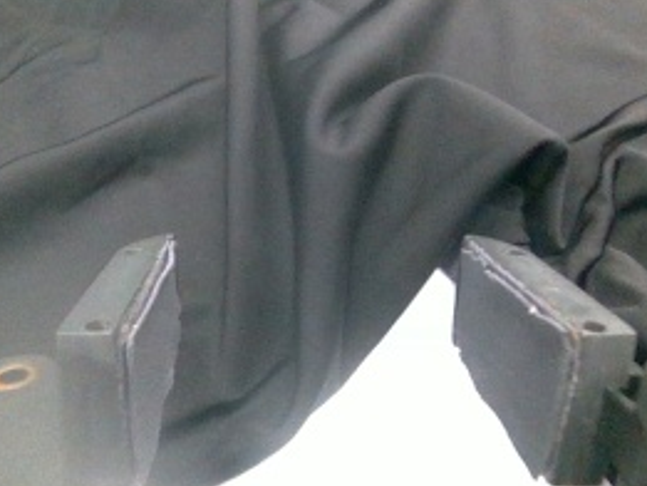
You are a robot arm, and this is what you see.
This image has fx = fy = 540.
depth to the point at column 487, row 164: 0.152 metres
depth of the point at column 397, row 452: 0.120 metres
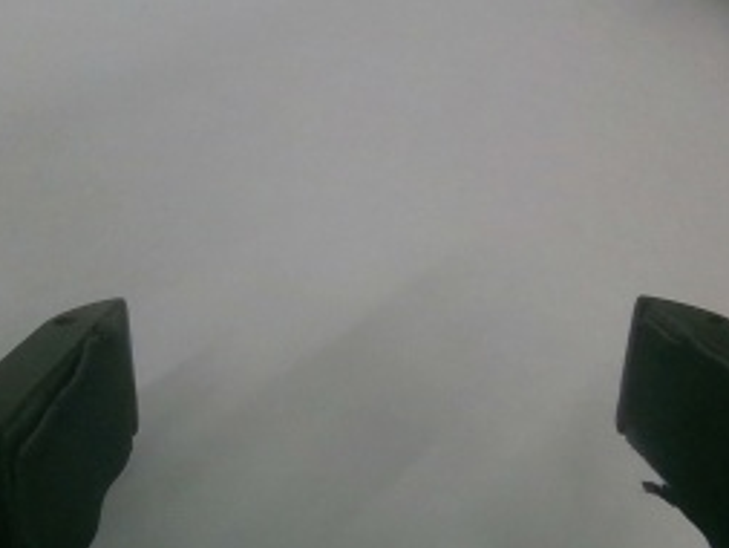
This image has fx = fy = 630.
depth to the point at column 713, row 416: 0.079 metres
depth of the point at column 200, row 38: 0.160 metres
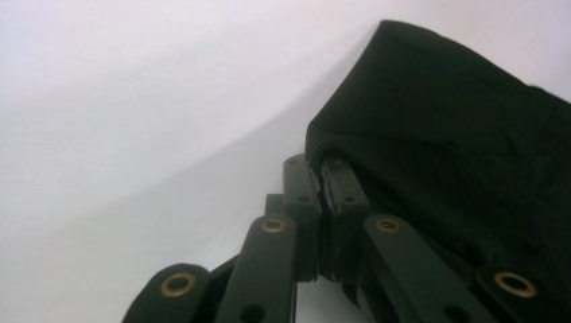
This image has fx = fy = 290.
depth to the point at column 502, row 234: 0.164 metres
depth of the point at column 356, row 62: 0.201 metres
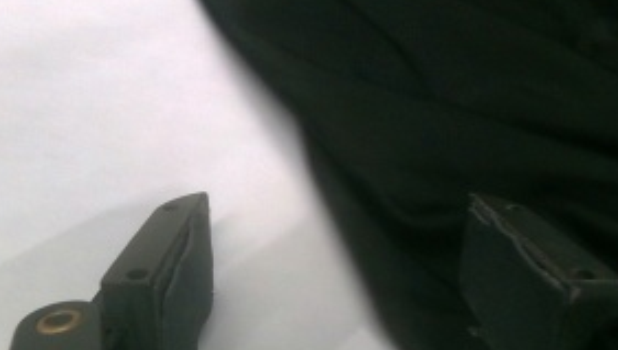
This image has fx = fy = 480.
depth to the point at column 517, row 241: 0.080 metres
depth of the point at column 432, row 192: 0.123 metres
